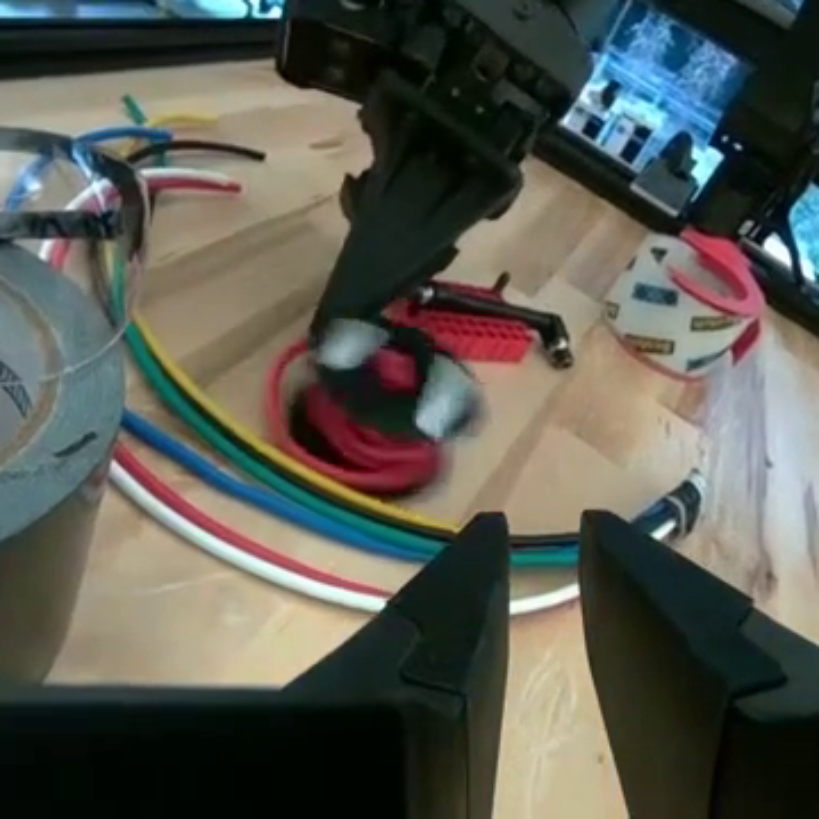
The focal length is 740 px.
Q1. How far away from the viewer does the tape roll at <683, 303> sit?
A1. Approx. 17.0 inches.

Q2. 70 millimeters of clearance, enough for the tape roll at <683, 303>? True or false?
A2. False.

